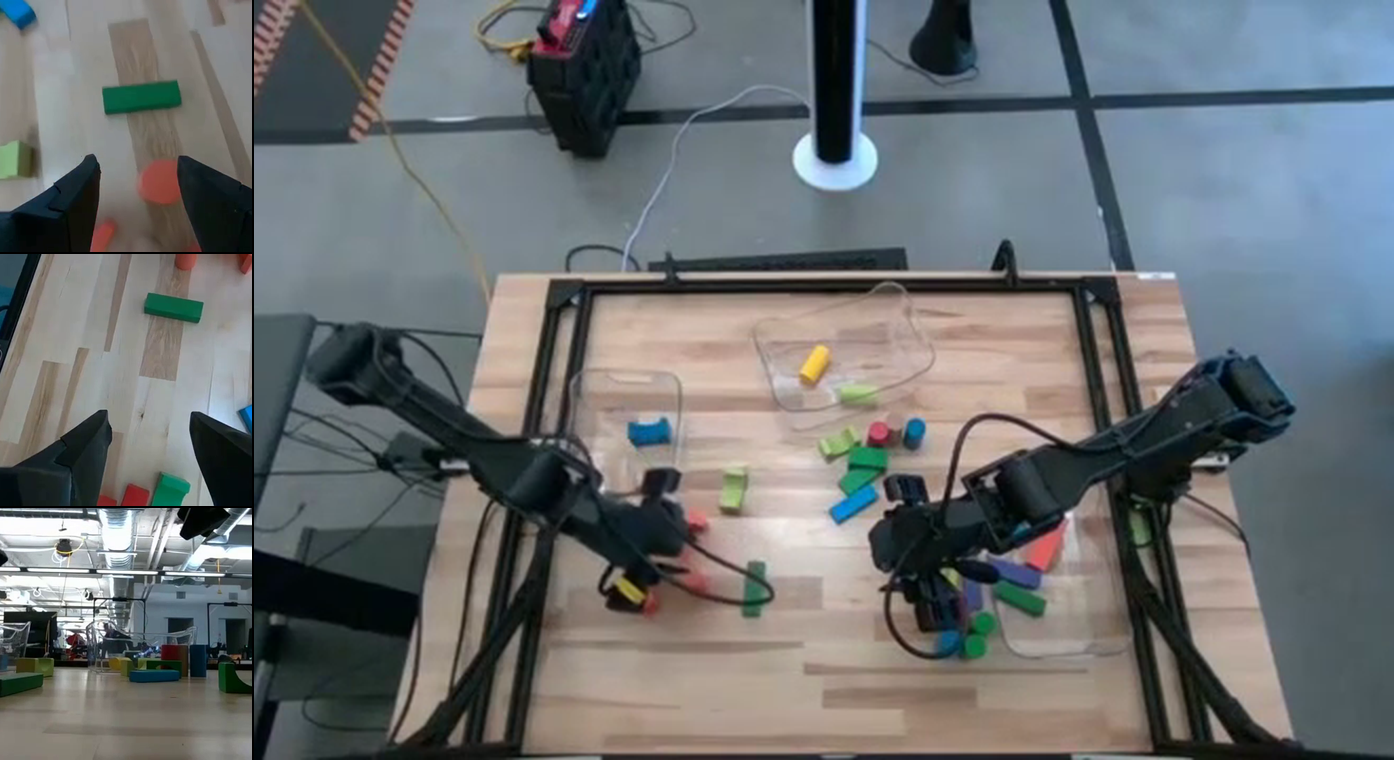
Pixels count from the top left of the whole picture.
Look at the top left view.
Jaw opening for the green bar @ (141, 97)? 0.03 m wide.
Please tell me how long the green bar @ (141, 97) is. Approximately 0.07 m.
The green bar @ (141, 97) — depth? About 0.22 m.
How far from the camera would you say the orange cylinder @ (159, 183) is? Depth: 0.15 m.
